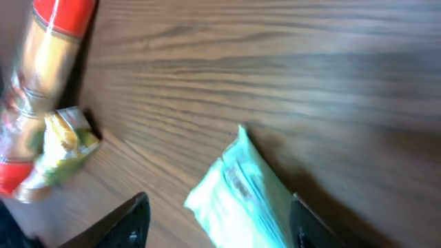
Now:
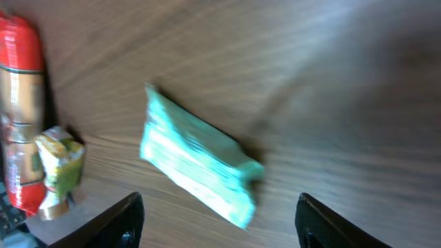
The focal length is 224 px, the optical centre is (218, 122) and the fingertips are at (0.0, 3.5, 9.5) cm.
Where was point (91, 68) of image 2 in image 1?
[153, 64]
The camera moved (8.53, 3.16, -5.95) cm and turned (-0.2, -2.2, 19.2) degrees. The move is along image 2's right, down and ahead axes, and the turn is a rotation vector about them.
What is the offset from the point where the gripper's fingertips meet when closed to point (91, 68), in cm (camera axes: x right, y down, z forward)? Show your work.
Same point in image 1: (153, 64)
Lens distortion: small
Corrected for the turn = (153, 64) rotated by (0.2, 2.2, -19.2) degrees = (147, 87)
Parallax in x = 147 − 91 = 56 px
Pixels from centre = 147 − 218 = -71 px
Depth = (focal length × move right − pixels from centre × move ahead) ÷ parallax = (224 × 8.53 − (-71) × (-5.95)) ÷ 56 = (1910.72 − 422.45) ÷ 56 = 1488.27 ÷ 56 = 26.6 cm
Right of the camera = (x − centre x) × depth ÷ focal length = (91 − 218) × 26.6 ÷ 224 = -15.1 cm
Down from the camera = (y − centre y) × depth ÷ focal length = (68 − 122) × 26.6 ÷ 224 = -6.4 cm
Offset = (right, down, depth) − fingertips = (-15.1, -6.4, 26.6) − (0.0, 3.5, 9.5) = (-15.1, -9.9, 17.1) cm
Between the fingers? no
